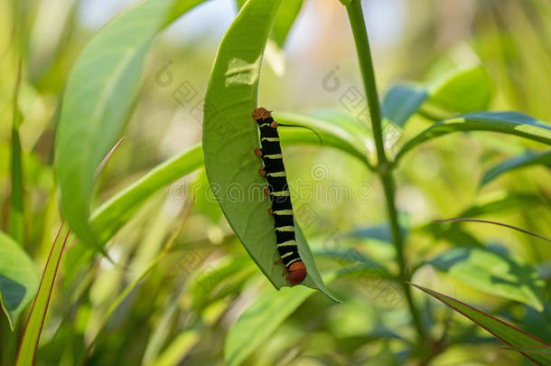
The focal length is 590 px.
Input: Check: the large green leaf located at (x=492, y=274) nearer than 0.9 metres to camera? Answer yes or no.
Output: yes
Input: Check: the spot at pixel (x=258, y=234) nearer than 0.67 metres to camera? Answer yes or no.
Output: yes
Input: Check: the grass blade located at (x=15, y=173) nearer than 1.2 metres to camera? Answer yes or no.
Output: yes
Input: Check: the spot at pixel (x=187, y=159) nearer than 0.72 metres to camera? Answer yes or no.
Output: yes
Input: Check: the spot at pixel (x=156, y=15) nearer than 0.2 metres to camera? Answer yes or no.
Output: no
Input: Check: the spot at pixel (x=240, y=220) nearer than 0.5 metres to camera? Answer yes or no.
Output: yes
